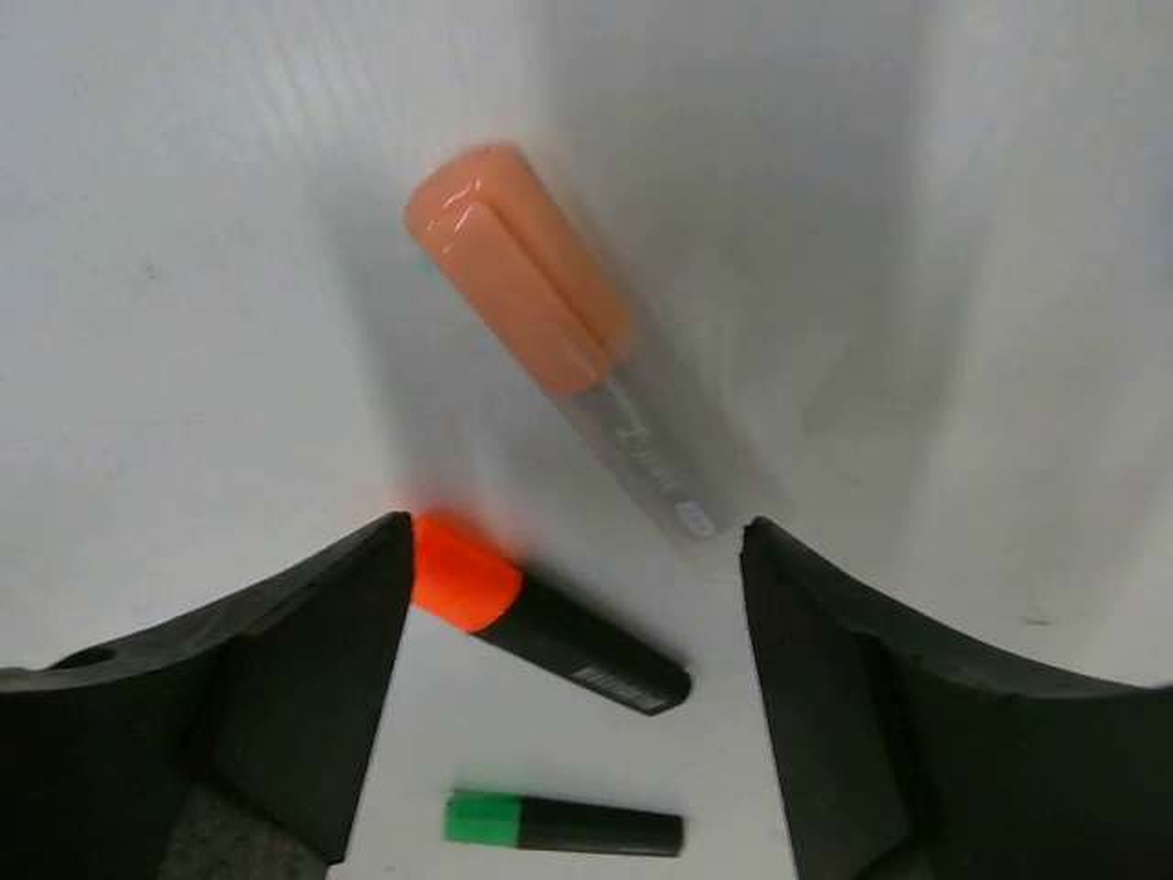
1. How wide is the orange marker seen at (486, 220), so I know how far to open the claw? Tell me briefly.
The orange marker seen at (486, 220) measures 0.021 meters across.
